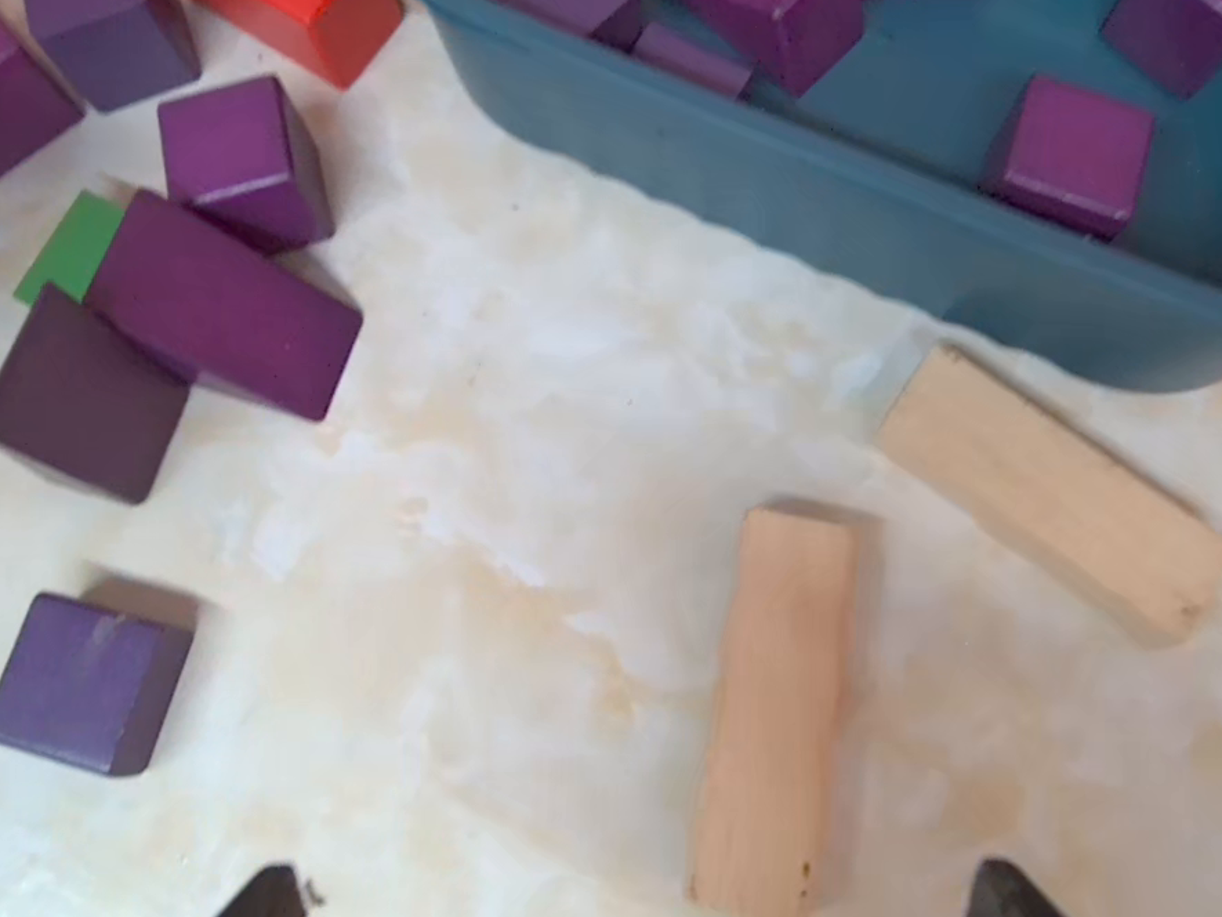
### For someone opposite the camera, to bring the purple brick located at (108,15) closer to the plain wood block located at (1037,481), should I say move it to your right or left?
Left.

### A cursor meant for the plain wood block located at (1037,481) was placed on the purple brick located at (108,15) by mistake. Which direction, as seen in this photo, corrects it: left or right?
Right.

